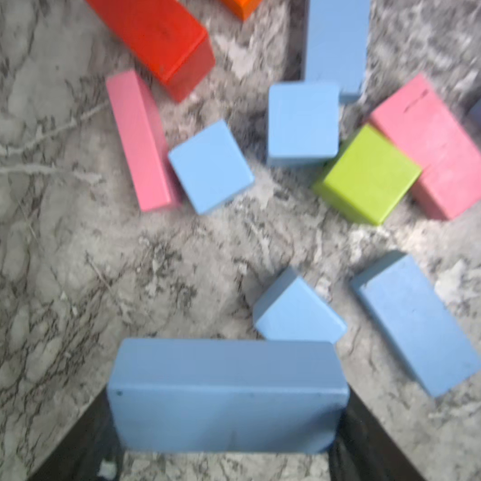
> Of the red block located at (130, 0) or the matte blue cube located at (395, 291), which one would someone be wrong to call the one on the right in this photo?
The red block
> If the aim is to nudge the red block located at (130, 0) so it ends up further from the matte blue cube located at (395, 291), should the gripper contact the red block located at (130, 0) on its right or left side from the camera's perspective?
Right
